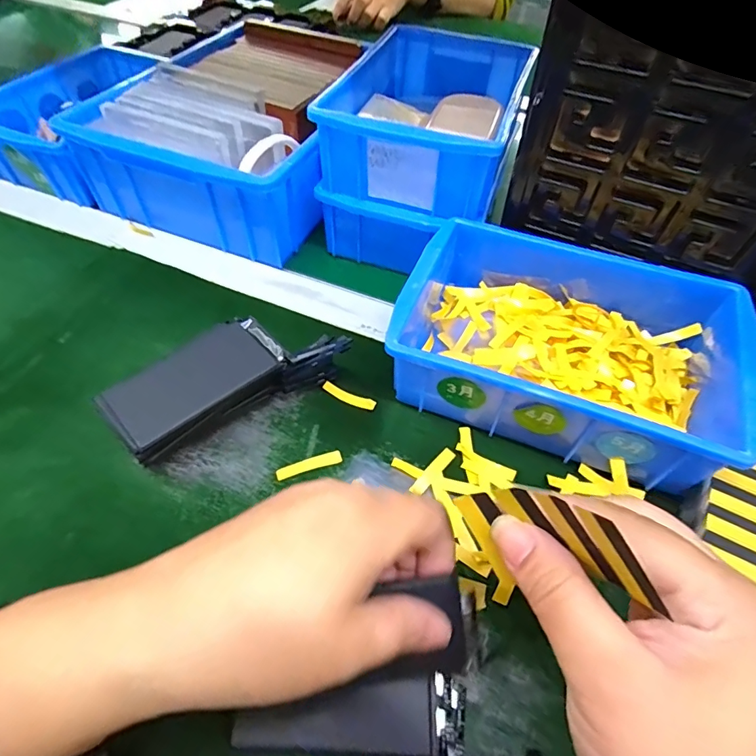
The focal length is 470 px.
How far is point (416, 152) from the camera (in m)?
0.346
